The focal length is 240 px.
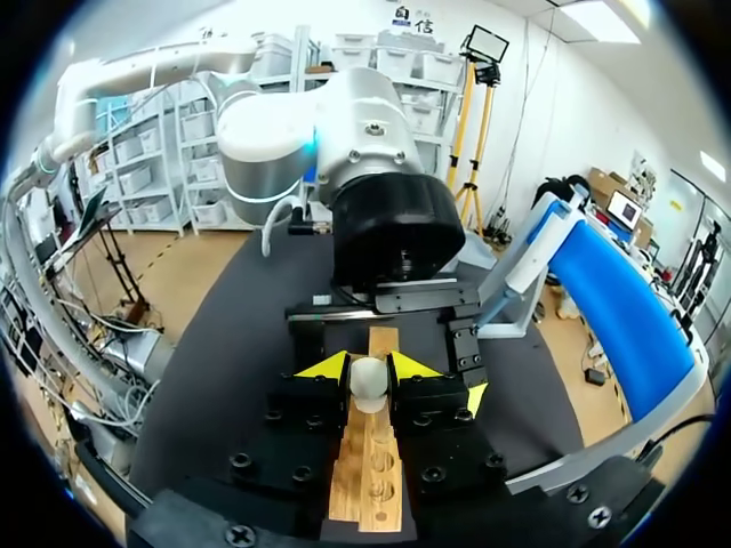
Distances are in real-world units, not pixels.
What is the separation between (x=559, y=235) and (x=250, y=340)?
17.87 inches

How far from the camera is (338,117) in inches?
7.16

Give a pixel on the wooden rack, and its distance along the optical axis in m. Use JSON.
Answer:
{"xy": [371, 462], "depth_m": 0.162}

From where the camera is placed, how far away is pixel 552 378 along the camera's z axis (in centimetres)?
30.5

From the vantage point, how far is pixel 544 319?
1.467 m

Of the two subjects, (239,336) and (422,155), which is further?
(422,155)

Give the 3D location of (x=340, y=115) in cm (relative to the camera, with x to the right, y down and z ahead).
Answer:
(-2.6, -13.3, 18.1)

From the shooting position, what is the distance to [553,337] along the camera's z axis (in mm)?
1323

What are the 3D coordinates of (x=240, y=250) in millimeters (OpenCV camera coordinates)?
(-332, -42, 552)

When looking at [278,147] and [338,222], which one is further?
[278,147]

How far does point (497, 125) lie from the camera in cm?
180.8

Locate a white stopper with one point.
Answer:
(369,383)

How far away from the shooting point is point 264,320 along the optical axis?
15.35 inches

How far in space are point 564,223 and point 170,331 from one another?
180.6 cm

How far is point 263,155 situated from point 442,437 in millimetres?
242

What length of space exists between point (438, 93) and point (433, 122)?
243 mm

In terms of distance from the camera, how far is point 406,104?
53.42 inches

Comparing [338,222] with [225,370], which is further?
[225,370]

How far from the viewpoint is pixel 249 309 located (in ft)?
1.325
